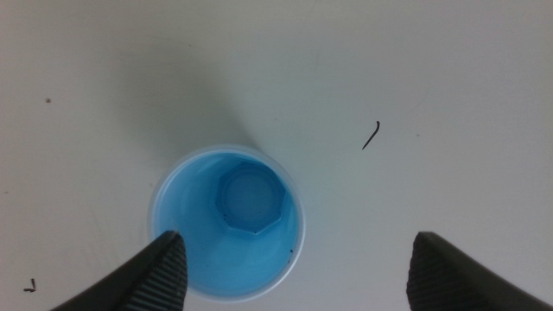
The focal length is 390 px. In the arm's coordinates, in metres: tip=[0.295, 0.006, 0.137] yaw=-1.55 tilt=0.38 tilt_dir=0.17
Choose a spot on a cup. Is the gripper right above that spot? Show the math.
Cup: pixel (229, 225)
Where the gripper would land: (298, 214)
Error right in the image ≈ -0.044 m
Error up in the image ≈ -0.008 m
Image right, in the arm's axes = (cos(yaw), sin(yaw)) = (cos(-1.55), sin(-1.55)) = (0.021, -1.000)
Image up, in the arm's axes = (-sin(yaw), cos(yaw)) = (1.000, 0.021)
Move = error right × image right + error up × image up = -0.044 × (0.021, -1.000) + (-0.008) × (1.000, 0.021) = (-0.009, 0.044) m
Goal = tip + move = (0.295, 0.006) + (-0.009, 0.044) = (0.286, 0.050) m
Distance to move = √((-0.009)² + 0.044²) = 0.045 m
Lined up (within 0.02 m)? 0.045 ≥ 0.02, so no
